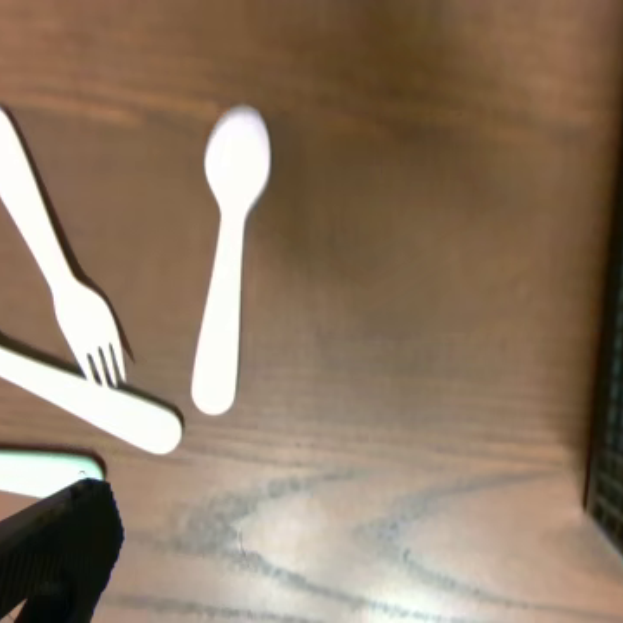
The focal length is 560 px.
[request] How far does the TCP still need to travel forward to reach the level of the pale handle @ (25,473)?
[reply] 14.8cm more.
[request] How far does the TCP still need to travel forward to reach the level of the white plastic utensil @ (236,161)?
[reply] 22.6cm more.
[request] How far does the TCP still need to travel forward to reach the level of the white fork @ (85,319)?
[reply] 18.5cm more.
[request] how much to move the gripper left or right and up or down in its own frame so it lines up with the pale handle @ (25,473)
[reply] It's 17.7cm left and 12.6cm down in the gripper's frame.
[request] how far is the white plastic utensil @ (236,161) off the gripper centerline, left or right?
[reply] It comes to 7.1cm left.
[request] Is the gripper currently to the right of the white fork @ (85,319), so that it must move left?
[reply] Yes.
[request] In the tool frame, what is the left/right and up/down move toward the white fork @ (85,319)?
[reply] In the gripper's frame, pointing the fingers straight at the white fork @ (85,319) calls for a shift of 14.7cm left and 5.7cm down.
